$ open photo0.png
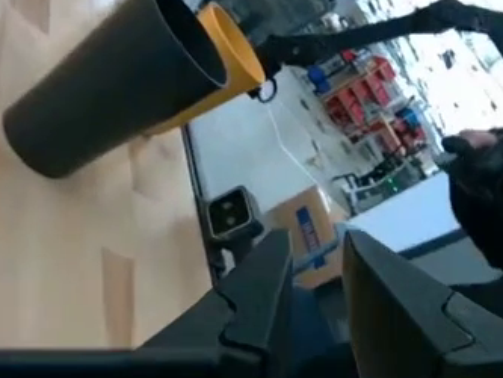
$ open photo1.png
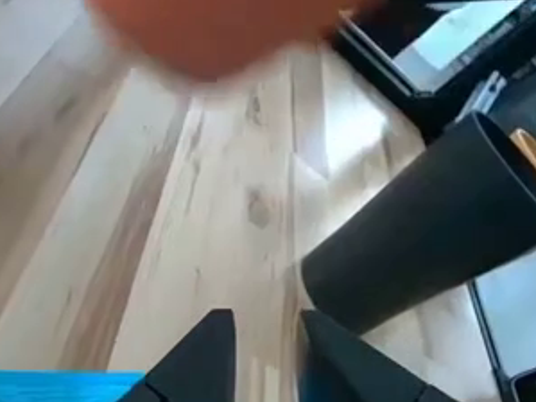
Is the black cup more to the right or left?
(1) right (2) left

1

